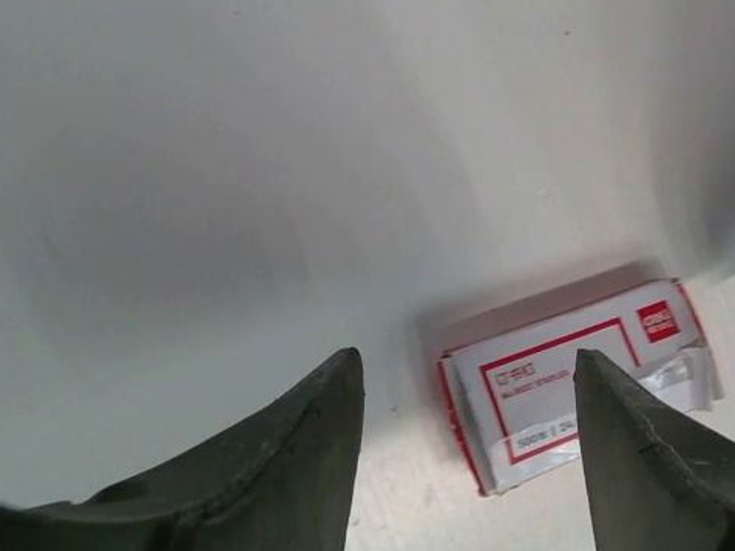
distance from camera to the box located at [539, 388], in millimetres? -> 165 mm
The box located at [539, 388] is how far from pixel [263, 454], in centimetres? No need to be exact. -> 9 cm
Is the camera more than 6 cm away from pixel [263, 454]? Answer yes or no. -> Yes
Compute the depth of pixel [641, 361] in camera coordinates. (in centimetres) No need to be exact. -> 17 cm
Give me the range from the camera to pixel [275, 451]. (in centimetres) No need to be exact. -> 9 cm
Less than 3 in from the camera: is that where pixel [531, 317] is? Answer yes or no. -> No
